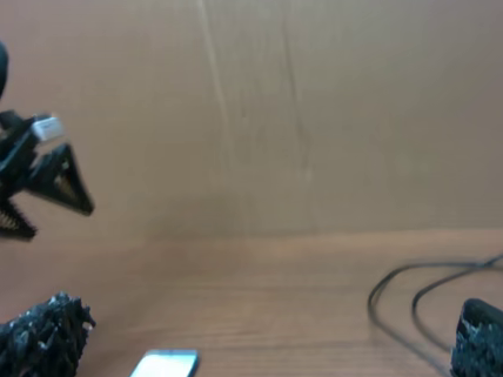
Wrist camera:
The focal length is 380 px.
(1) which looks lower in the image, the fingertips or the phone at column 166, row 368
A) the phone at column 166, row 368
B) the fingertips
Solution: A) the phone at column 166, row 368
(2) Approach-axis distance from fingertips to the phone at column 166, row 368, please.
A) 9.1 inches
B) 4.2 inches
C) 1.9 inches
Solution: A) 9.1 inches
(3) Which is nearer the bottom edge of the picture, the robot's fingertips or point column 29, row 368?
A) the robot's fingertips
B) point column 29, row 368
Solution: B) point column 29, row 368
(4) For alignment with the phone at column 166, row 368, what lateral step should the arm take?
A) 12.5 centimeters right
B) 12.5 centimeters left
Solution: B) 12.5 centimeters left
